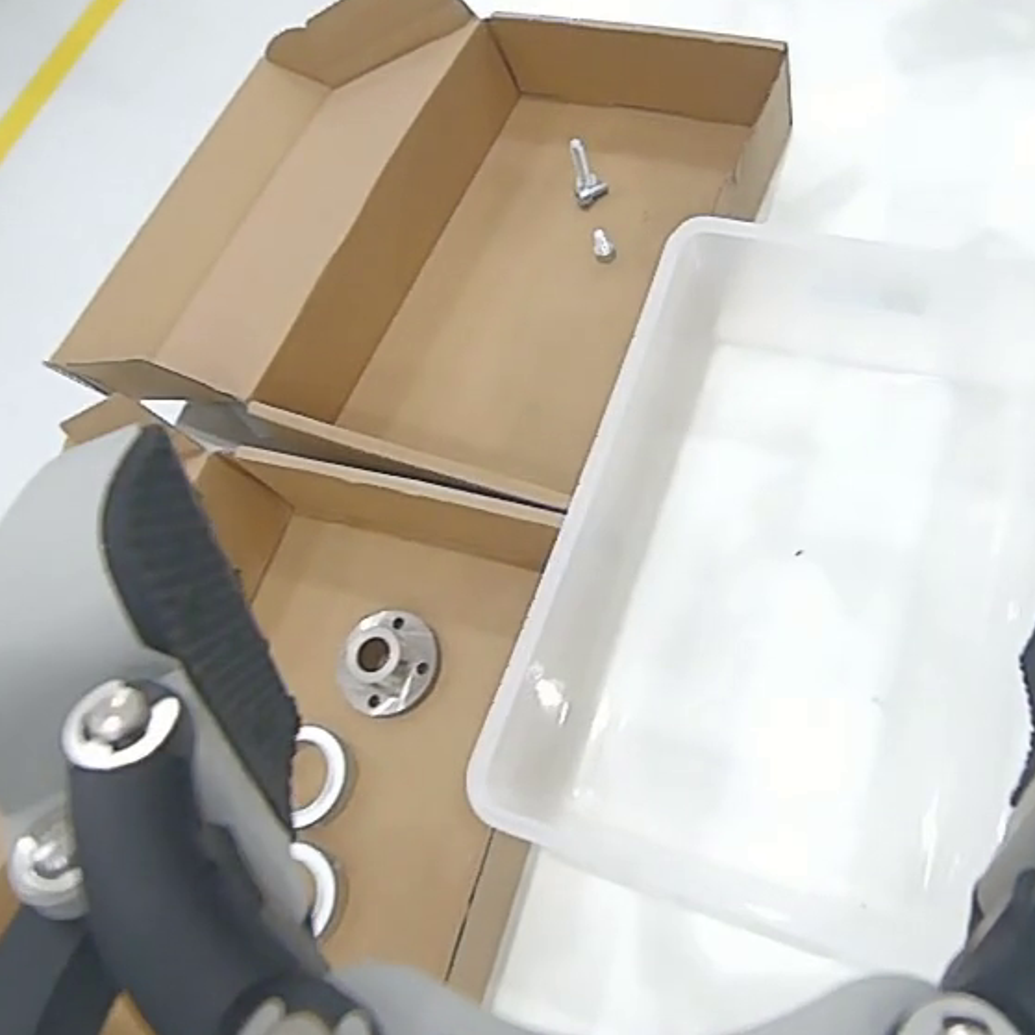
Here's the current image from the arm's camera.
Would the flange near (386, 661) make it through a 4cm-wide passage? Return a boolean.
False
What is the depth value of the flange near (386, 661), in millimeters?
468mm.
